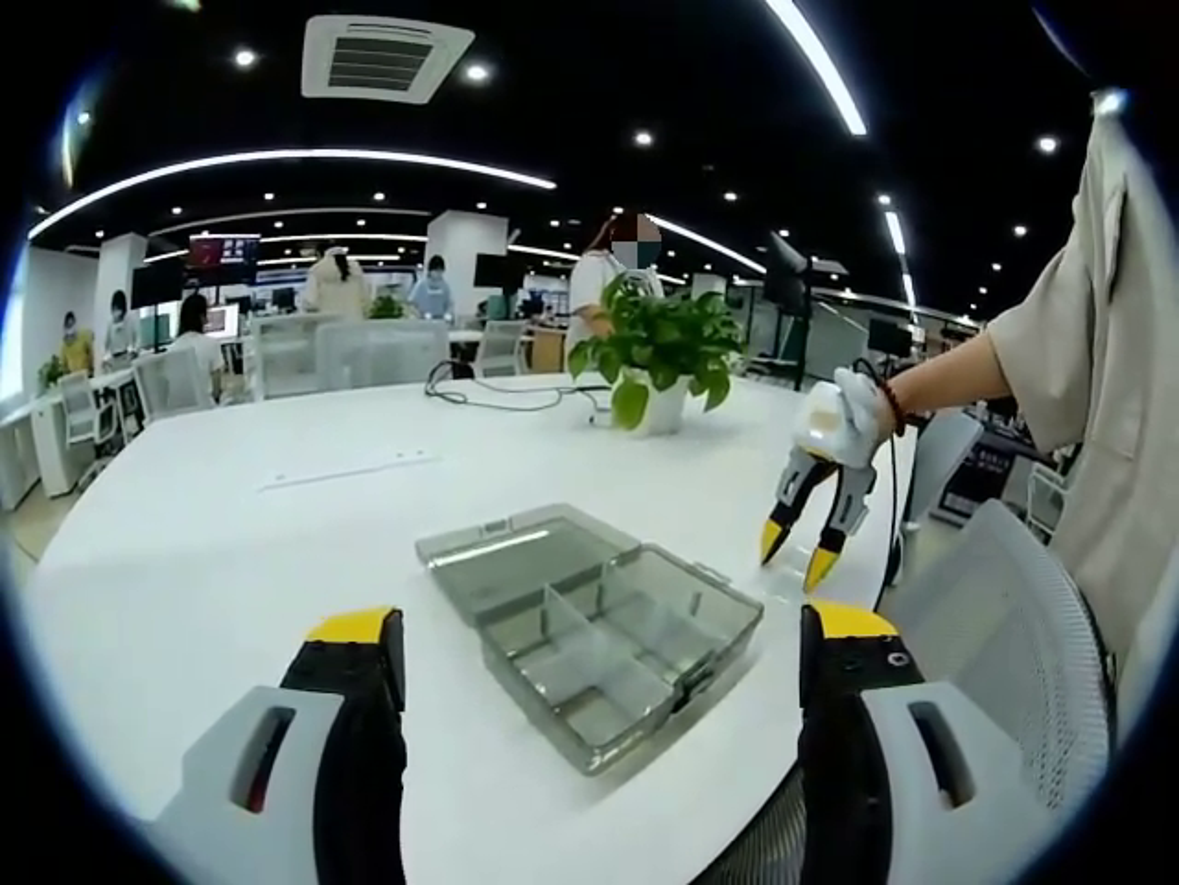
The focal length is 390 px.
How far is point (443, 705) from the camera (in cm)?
18.5
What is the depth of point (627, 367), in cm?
73.0
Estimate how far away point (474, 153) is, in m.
3.384
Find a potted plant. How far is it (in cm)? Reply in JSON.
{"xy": [669, 349], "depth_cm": 70.4}
